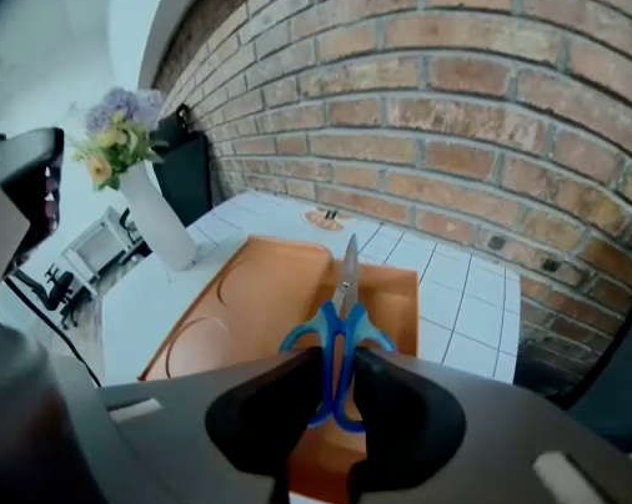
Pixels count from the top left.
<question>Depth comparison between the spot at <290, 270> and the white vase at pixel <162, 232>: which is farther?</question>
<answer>The white vase at pixel <162, 232>.</answer>
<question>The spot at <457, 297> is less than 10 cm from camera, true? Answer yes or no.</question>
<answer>No.</answer>
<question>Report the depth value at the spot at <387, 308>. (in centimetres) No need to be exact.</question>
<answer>23 cm.</answer>
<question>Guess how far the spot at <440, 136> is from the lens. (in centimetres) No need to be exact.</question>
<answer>22 cm.</answer>
